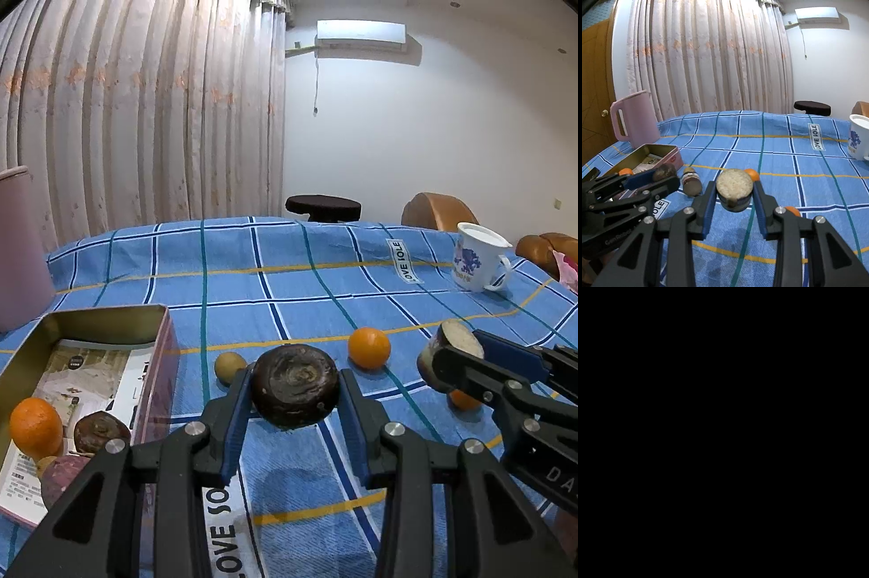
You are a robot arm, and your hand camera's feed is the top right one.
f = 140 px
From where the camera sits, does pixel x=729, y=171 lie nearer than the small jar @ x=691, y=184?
yes
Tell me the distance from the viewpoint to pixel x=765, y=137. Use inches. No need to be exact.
15
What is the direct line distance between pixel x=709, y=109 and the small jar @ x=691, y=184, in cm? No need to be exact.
124
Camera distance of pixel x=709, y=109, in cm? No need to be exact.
137
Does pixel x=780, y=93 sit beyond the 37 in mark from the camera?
yes
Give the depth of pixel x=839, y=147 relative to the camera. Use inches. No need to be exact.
11
